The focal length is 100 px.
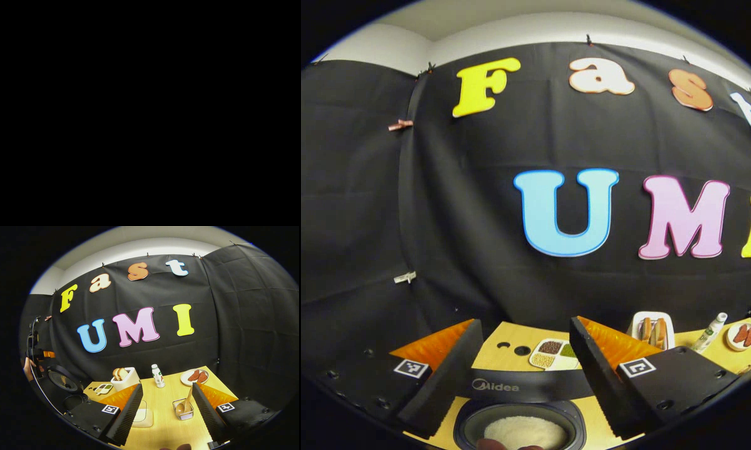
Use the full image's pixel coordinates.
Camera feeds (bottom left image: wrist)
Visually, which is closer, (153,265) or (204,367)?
(204,367)

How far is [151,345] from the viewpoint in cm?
86.8

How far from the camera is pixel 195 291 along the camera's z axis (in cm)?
80.6

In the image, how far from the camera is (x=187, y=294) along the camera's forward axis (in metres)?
0.811

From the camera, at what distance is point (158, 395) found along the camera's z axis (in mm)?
542

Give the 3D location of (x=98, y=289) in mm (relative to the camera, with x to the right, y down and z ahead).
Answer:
(-550, -552, 814)

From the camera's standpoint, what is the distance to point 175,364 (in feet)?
2.903

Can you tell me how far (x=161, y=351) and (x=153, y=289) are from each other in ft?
2.101

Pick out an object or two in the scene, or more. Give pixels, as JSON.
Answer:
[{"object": "clear chopstick holder", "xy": [184, 411]}]

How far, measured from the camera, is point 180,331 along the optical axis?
2.790 ft

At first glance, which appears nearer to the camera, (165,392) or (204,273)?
(165,392)

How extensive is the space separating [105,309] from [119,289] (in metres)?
0.244

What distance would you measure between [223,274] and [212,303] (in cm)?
40.8

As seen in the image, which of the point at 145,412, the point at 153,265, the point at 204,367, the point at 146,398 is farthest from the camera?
the point at 153,265

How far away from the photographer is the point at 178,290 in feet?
2.657

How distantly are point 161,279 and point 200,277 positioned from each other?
1.457 ft

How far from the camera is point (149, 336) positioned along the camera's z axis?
2.815ft

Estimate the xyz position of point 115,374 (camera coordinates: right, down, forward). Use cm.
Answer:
(-22.9, 26.2, 59.0)
